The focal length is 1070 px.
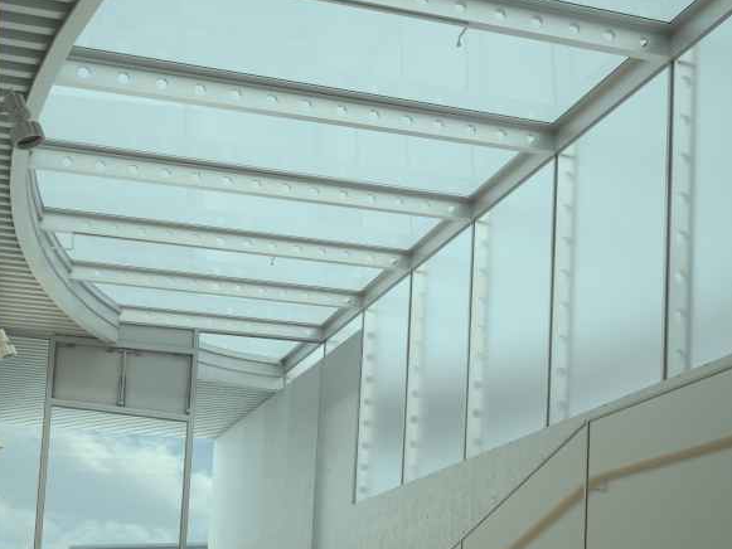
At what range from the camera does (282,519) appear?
1533 centimetres

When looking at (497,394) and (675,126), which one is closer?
(675,126)

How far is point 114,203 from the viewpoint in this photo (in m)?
11.9

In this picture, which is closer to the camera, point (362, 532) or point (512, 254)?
point (512, 254)

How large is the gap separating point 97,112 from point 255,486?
6.94 m

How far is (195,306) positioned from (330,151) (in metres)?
5.41

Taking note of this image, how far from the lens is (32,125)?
4062mm

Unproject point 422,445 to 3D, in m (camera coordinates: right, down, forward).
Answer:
(0.65, 1.88, 12.10)

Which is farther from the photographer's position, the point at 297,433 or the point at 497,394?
the point at 297,433

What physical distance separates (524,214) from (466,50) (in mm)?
2114

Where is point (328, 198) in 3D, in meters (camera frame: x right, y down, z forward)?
(-0.38, -0.72, 11.38)

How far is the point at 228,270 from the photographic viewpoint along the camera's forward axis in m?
14.0

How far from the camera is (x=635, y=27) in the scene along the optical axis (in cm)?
881

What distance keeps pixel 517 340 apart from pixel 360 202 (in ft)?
7.48

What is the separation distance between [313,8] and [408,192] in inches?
135

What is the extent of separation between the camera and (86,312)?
14.3m

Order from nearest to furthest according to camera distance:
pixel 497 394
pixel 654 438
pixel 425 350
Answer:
pixel 654 438
pixel 497 394
pixel 425 350

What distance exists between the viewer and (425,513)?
38.0 ft

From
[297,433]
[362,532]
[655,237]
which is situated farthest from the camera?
[297,433]

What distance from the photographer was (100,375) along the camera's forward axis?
597 inches

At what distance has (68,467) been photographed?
47.7 ft

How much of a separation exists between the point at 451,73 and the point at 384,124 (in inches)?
29.1

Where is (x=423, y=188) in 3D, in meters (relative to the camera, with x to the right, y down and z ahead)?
(0.59, -0.83, 11.65)
